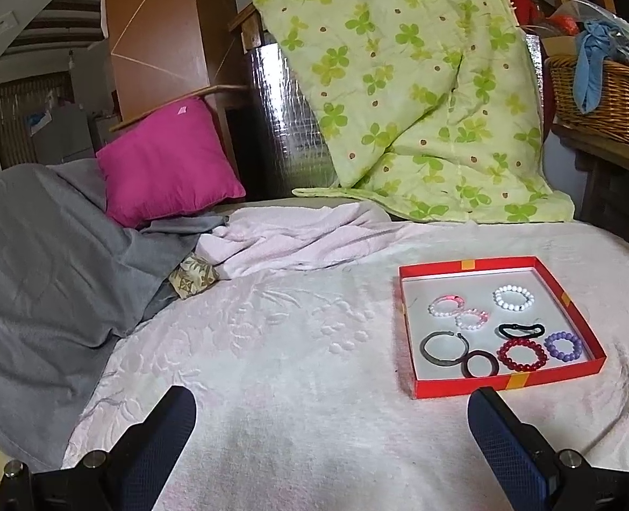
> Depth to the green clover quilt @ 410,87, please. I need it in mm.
889
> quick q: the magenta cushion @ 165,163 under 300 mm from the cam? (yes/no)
No
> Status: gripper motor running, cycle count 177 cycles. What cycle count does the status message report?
The status message reports a cycle count of 177 cycles.
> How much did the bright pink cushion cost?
The price of the cushion cannot be determined from the photo.
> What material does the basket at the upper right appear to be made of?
Woven wicker
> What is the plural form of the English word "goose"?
Geese
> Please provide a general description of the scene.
The photo shows a cluttered indoor space with a pale, textured blanket spread across the foreground. An open box holding several bracelets rests on it, and a cushion and various fabrics lie behind. Two dark gripper fingers are visible at the bottom edge.
